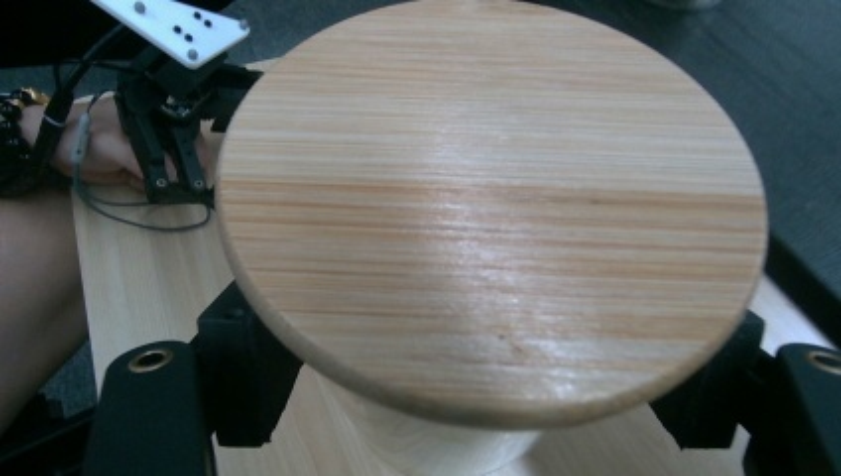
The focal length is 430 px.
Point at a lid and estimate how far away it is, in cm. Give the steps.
Pixel: (496, 199)
Edge pixels: (221, 167), (763, 257)
Size in the image = sqrt((763 - 221)**2 + (257 - 167)**2) = 549 px
Real size ~ 7.8 cm
Depth = focal length * real size / size in the image = 430 * 7.8 / 549 = 6.1 cm
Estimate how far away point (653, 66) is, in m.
0.079
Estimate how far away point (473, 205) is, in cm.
6.1
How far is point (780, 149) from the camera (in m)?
0.464
